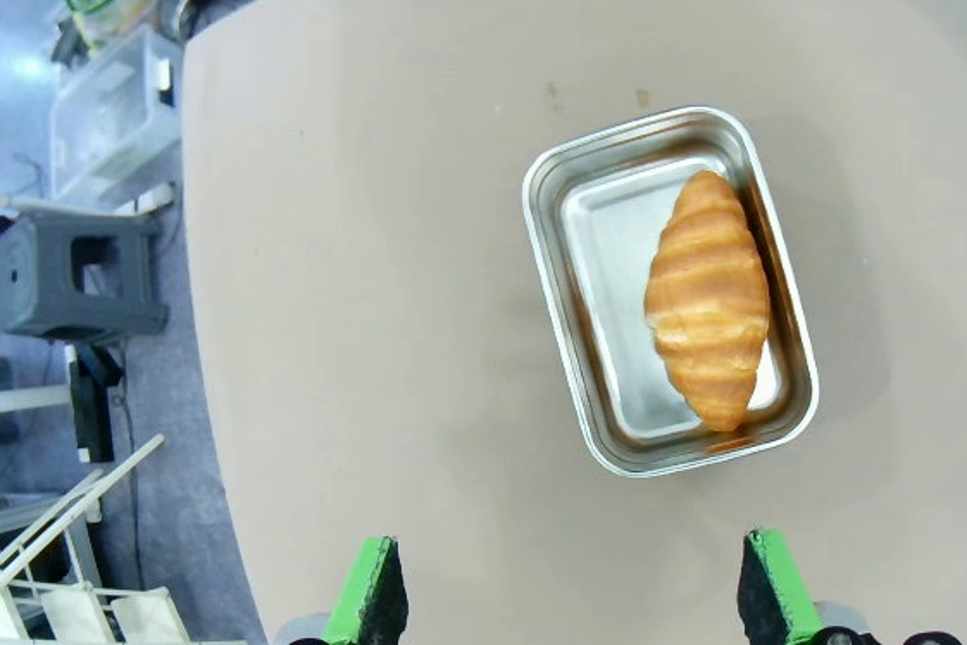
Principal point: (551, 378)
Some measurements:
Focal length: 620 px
Give me the signed offset of the croissant from the camera along each of the axes x right, y down, z forward, in centimeters. (8.3, -4.1, 32.3)
